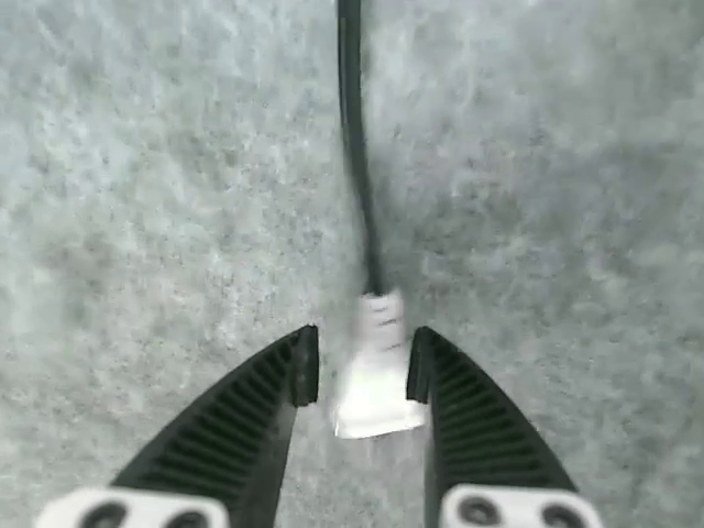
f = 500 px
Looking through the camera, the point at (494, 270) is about 14cm away.
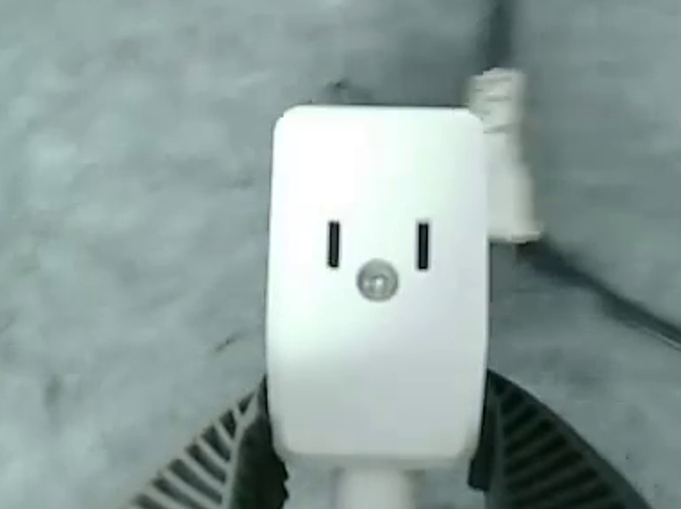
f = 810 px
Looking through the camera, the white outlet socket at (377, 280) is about 11cm away.
